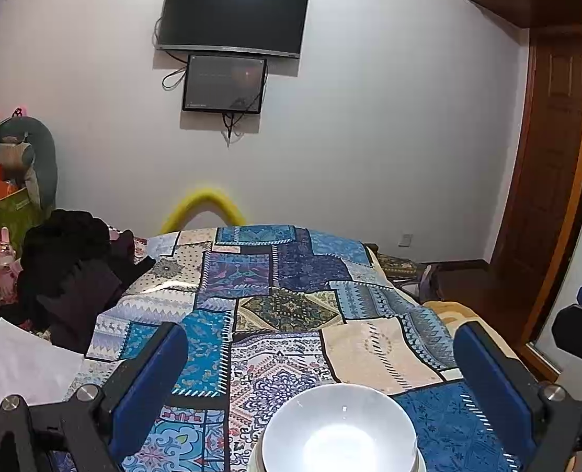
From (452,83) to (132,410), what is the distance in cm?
222.4

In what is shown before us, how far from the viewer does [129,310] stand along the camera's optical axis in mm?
666

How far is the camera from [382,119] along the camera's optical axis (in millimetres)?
1726

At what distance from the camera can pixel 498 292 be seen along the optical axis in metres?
2.000

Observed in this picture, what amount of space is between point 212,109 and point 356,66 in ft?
2.683

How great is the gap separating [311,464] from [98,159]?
172.7 cm

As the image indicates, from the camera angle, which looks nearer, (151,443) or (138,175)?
(151,443)

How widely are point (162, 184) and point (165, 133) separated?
26.5cm

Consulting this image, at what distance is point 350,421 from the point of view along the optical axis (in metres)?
0.306

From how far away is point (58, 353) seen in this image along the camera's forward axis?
547 mm

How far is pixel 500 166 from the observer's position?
2045 mm

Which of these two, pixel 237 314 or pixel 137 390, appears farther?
pixel 237 314

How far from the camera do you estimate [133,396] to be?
7.5 centimetres

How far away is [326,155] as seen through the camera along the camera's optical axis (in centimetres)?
174.2

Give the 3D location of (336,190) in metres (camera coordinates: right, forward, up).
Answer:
(0.261, 1.832, 0.262)

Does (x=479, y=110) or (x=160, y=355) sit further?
(x=479, y=110)

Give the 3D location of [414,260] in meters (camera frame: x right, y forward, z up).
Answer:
(0.875, 2.156, -0.174)
